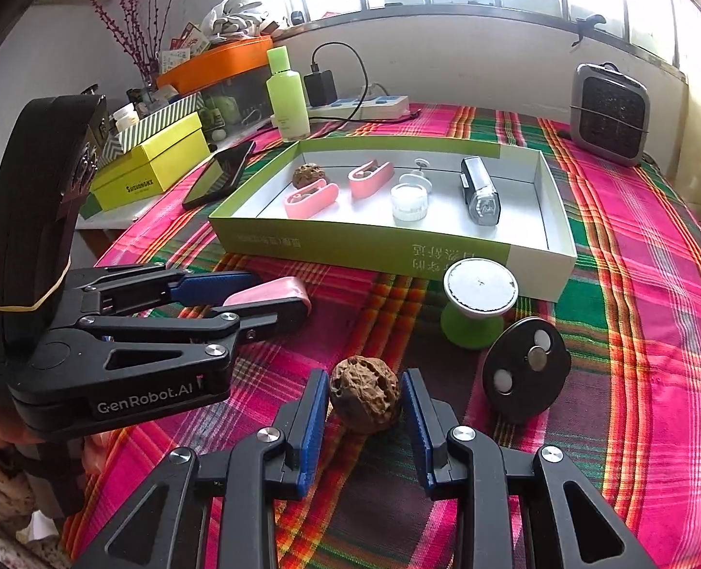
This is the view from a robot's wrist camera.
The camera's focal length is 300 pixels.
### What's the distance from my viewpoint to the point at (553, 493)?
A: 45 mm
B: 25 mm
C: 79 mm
A: 45 mm

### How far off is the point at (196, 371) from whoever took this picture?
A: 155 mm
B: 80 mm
B: 80 mm

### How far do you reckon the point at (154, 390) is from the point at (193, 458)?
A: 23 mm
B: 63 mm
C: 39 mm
A: 23 mm

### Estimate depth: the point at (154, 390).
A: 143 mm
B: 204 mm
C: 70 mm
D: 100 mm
C: 70 mm

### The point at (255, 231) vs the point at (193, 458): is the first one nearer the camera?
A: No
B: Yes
A: No

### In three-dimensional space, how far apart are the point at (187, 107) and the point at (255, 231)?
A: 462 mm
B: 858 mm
A: 462 mm

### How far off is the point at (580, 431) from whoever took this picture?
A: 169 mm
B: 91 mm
B: 91 mm

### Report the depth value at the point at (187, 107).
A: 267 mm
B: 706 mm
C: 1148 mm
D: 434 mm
D: 434 mm

